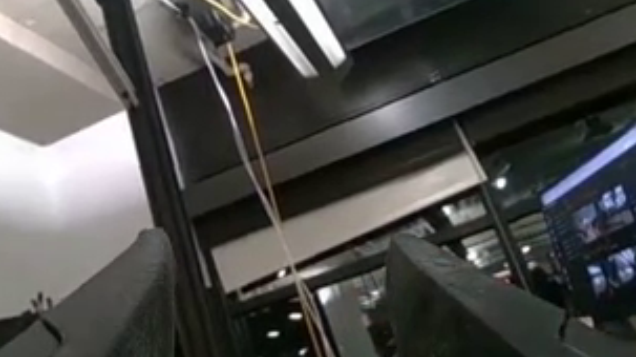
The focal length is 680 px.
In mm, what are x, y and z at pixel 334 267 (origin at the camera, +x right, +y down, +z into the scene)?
(78, 477, 3751)

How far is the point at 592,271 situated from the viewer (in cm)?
153.6

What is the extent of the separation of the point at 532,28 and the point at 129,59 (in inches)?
124.96

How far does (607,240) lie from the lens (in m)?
1.45

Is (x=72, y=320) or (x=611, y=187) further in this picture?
(x=611, y=187)

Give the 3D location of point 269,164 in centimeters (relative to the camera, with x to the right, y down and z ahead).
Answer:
(-27.9, -8.0, 382.0)

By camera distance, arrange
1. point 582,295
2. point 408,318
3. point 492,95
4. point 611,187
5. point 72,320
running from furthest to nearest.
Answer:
point 492,95 → point 582,295 → point 611,187 → point 408,318 → point 72,320

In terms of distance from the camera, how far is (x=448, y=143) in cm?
373.2

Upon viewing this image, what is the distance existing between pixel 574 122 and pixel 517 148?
1.027 ft

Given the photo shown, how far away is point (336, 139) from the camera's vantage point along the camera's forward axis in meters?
3.77

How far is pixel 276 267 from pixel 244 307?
28.5 centimetres

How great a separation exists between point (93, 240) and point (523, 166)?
232.1cm

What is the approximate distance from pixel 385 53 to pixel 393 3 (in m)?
0.44

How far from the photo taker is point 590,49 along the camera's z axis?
3607 millimetres

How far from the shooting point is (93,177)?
375.9 centimetres

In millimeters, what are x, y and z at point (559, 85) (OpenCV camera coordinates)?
(1225, -487, 3663)

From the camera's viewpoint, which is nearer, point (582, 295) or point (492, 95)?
point (582, 295)

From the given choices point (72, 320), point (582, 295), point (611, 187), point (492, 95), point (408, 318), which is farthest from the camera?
point (492, 95)

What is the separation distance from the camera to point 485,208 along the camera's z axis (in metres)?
3.72

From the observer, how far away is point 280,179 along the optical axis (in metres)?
3.81

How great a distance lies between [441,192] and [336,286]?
762 millimetres

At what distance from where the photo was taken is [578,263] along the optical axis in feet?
5.23

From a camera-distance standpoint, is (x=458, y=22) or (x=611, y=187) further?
(x=458, y=22)
